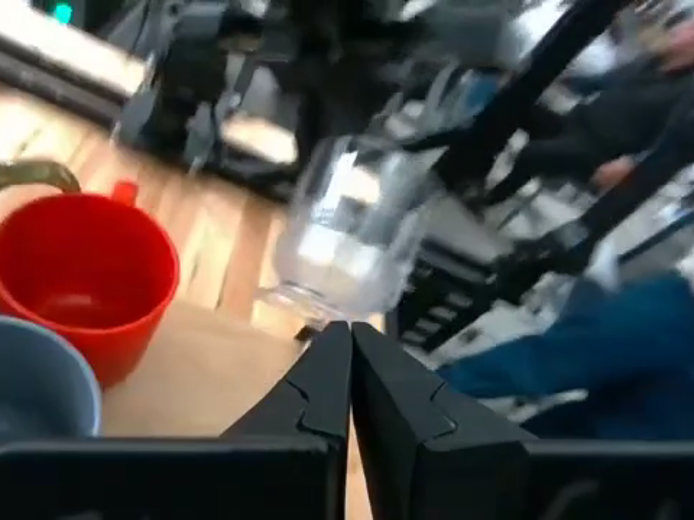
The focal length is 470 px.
the spot at (113, 289) → the spot at (83, 38) length (mm) = 597
true distance the spot at (216, 262) to the spot at (32, 285) (mm) = 319
sensor-to-spot at (32, 285) distance (mm) = 254
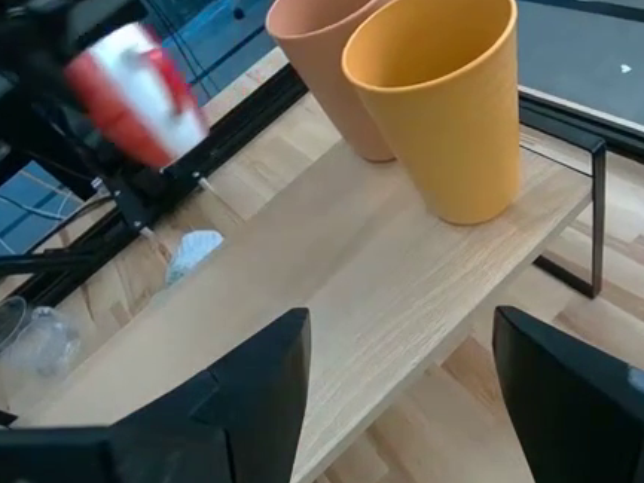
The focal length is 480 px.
the spot at (423, 416) → the spot at (241, 118) length (mm) = 550
true distance the spot at (412, 297) to the spot at (625, 72) (mm) = 1844
sensor-to-spot at (414, 274) distance (mm) = 302
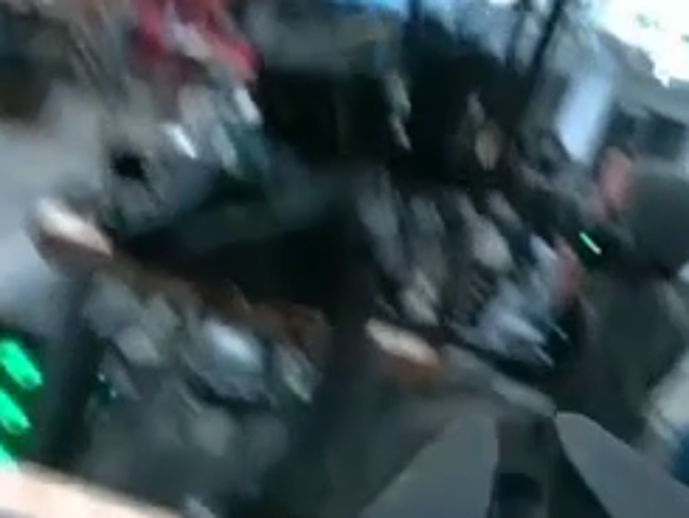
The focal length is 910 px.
the spot at (63, 108) → the spot at (307, 449) length (mm) = 5223
true distance the spot at (651, 257) to the spot at (594, 471) (mm) = 2165
sensor-to-spot at (63, 108) distance (mm) = 5593
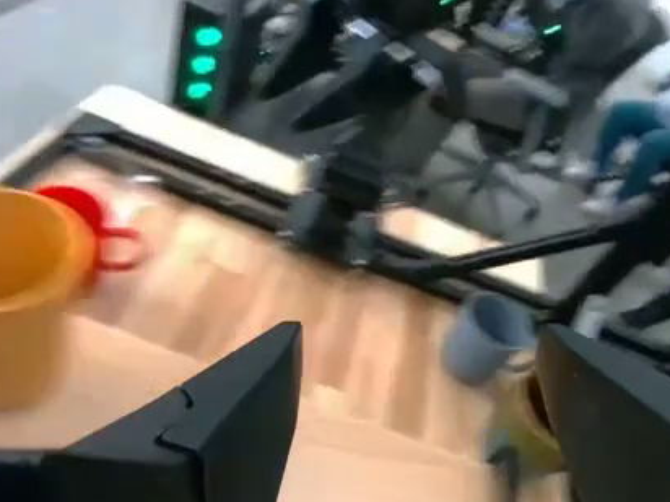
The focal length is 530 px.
the spot at (506, 494) → the spot at (155, 276) length (mm) = 449
true distance the spot at (158, 69) to the spot at (116, 187) (mm) = 2222
sensor-to-spot at (267, 489) distance (mm) = 83
